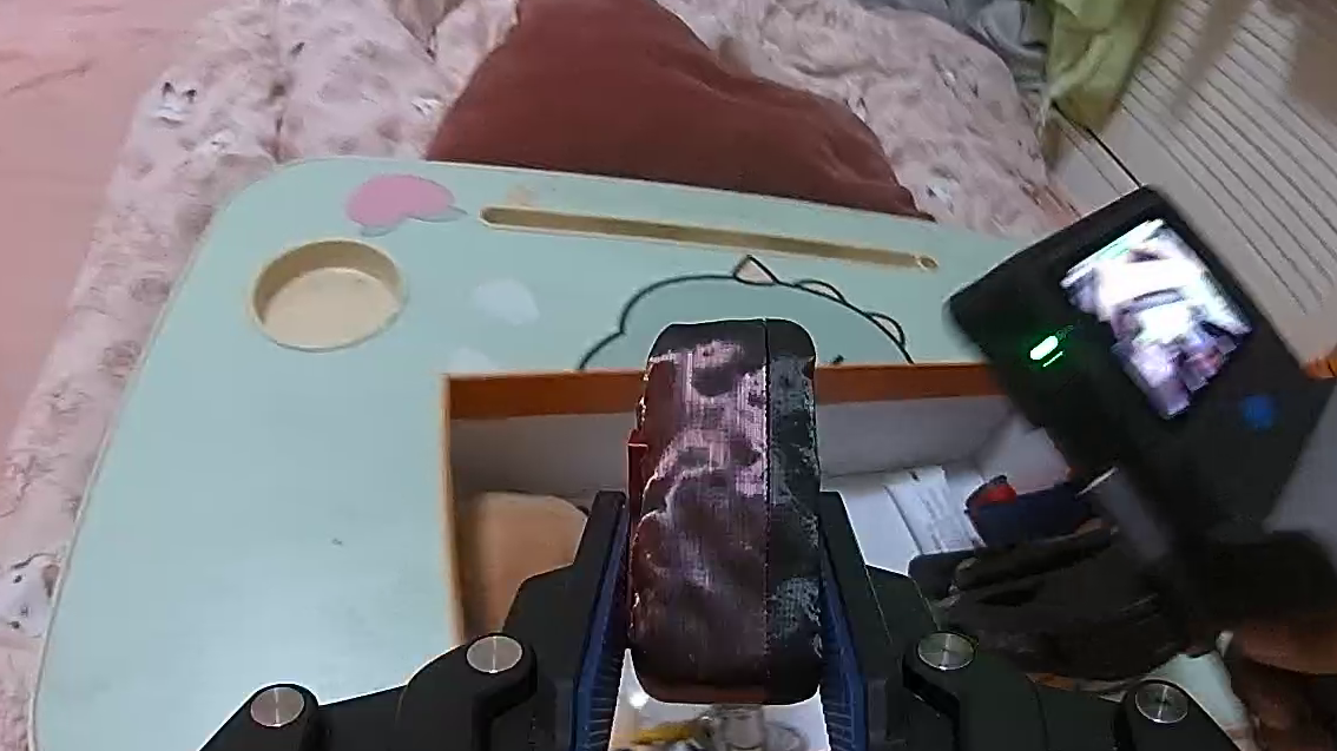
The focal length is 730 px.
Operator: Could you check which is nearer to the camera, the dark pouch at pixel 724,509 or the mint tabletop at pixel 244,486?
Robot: The dark pouch.
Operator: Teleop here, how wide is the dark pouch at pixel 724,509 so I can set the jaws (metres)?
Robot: 0.027 m.
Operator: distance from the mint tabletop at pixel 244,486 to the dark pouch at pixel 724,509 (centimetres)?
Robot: 21.6 cm.
